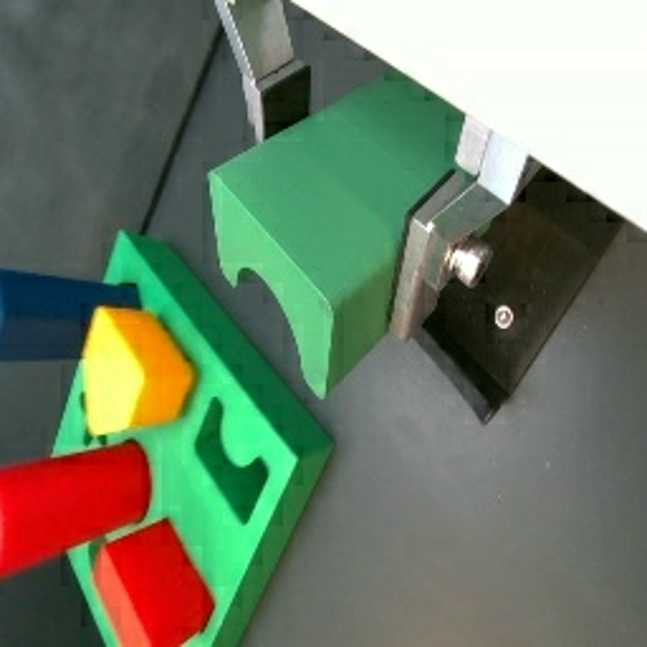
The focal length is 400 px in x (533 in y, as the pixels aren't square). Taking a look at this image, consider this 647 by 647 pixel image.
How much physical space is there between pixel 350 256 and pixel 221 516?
0.210 m

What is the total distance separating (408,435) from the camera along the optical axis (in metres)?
0.260

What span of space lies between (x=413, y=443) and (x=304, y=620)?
13.6cm

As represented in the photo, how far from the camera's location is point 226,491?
28.0cm

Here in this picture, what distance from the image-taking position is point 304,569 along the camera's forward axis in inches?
11.72

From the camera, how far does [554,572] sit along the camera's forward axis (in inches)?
8.48

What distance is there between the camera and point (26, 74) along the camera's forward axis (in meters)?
0.340

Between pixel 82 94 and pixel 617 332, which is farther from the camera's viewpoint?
pixel 82 94

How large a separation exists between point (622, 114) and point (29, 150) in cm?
44.3

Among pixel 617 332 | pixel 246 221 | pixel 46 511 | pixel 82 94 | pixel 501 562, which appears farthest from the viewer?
pixel 82 94

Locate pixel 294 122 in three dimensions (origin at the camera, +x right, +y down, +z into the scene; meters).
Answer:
(-0.009, -0.062, 0.159)

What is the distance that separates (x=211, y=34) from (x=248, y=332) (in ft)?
0.671

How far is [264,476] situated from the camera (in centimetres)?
31.1

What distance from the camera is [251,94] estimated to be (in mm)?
147

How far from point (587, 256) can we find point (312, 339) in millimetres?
169

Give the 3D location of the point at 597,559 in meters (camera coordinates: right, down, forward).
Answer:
(0.148, 0.092, 0.206)

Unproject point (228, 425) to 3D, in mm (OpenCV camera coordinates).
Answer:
(-60, 52, 274)

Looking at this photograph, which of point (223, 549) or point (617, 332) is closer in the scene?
point (617, 332)

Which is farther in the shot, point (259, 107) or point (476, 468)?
point (476, 468)

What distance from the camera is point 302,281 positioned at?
4.53 inches

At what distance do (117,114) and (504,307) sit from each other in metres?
0.349

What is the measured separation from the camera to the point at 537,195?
216 millimetres

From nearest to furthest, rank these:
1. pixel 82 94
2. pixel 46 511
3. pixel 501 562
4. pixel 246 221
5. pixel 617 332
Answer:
1. pixel 246 221
2. pixel 617 332
3. pixel 501 562
4. pixel 46 511
5. pixel 82 94
